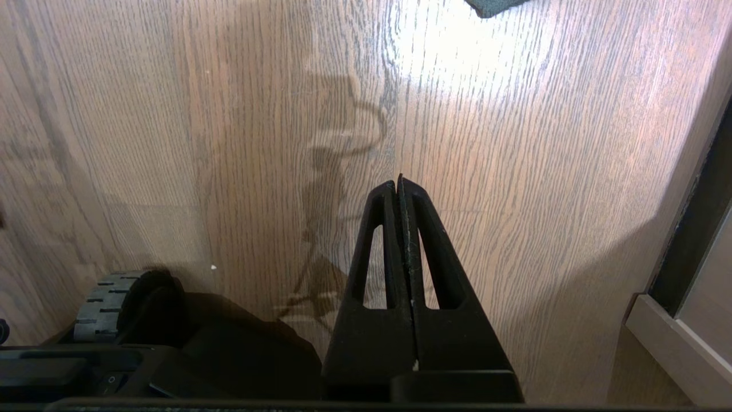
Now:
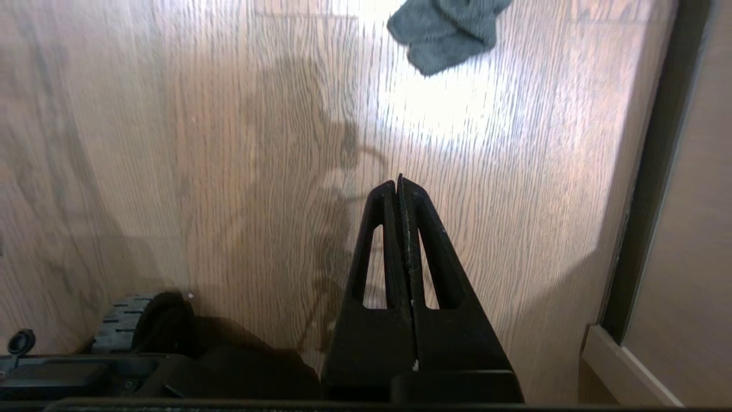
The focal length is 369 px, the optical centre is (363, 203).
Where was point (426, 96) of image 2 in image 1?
[482, 42]
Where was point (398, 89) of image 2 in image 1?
[449, 34]
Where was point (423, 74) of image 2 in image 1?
[480, 16]
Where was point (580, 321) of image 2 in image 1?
[627, 290]
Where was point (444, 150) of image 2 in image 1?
[497, 106]
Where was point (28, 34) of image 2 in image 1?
out of view
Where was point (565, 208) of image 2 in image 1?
[627, 172]
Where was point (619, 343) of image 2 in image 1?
[672, 315]
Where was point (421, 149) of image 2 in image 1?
[472, 105]
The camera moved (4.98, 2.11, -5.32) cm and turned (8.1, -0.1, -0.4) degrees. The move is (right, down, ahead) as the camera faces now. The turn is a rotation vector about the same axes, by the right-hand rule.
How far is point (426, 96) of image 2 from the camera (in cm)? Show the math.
Match in image 1: (482, 42)
Lens distortion: small
Corrected for the turn = (482, 42) rotated by (-8.1, 0.1, 0.4) degrees = (478, 102)
Disparity in x = 478 − 426 = 52 px
Pixels from centre = 478 − 363 = 115 px
Depth = (focal length × move right − pixels from centre × move ahead) / disparity = (369 × 4.98 − 115 × (-5.32)) / 52 = (1837.62 − (-611.8)) / 52 = 2449.42 / 52 = 47.1 cm
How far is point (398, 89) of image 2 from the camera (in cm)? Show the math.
Match in image 1: (449, 34)
Lens distortion: small
Corrected for the turn = (449, 34) rotated by (-8.1, 0.1, 0.4) degrees = (446, 94)
Disparity in x = 446 − 398 = 48 px
Pixels from centre = 446 − 363 = 83 px
Depth = (focal length × move right − pixels from centre × move ahead) / disparity = (369 × 4.98 − 83 × (-5.32)) / 48 = (1837.62 − (-441.56)) / 48 = 2279.18 / 48 = 47.5 cm
